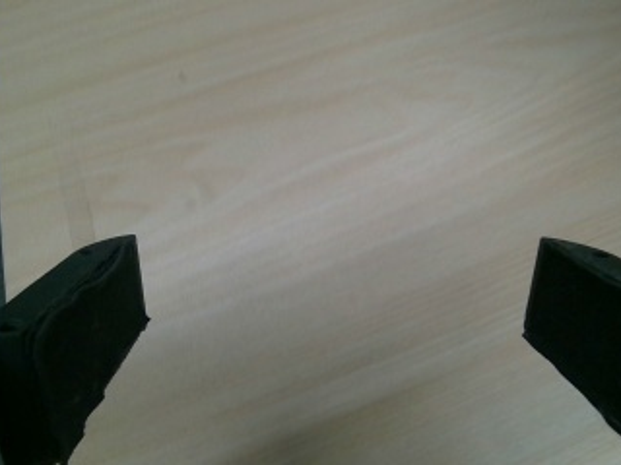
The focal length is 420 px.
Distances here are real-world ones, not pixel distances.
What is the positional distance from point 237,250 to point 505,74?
147mm

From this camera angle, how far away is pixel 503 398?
13.4 centimetres

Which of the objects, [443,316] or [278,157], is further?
[278,157]

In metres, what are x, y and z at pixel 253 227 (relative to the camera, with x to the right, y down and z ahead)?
(-0.023, -0.002, 0.165)

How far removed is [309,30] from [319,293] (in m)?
0.141

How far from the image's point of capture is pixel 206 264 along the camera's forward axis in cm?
15.9

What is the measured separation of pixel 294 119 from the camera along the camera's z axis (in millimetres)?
189

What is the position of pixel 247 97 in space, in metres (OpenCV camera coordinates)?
(-0.029, -0.062, 0.193)

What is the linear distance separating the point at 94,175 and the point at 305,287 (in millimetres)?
106

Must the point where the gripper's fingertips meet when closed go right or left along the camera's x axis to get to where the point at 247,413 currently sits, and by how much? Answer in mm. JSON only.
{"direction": "left", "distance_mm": 26}

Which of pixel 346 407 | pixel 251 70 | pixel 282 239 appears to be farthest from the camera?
pixel 251 70

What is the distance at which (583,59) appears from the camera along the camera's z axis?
0.199 meters

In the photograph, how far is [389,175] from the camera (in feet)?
0.570

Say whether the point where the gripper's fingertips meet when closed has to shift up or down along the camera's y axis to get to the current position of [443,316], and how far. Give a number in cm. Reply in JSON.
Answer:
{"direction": "down", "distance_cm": 2.2}

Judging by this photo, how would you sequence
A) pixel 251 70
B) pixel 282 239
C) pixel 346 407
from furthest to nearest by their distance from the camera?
pixel 251 70
pixel 282 239
pixel 346 407

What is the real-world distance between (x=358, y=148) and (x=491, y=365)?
98 millimetres

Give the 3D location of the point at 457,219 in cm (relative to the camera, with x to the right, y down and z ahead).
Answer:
(5.6, -0.5, 16.3)

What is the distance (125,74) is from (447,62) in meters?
0.157

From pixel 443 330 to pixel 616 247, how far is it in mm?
73

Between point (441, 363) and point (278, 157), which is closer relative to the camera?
point (441, 363)

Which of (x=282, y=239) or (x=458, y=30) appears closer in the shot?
(x=282, y=239)

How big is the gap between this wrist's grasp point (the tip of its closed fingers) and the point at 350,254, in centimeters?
4.6

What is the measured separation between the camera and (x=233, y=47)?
0.207 metres

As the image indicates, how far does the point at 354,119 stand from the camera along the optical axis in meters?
0.188

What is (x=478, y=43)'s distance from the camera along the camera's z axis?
8.10 inches

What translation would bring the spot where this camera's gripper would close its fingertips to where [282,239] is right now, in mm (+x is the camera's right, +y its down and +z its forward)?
(-17, -5, 49)

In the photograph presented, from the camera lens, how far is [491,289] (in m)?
0.150
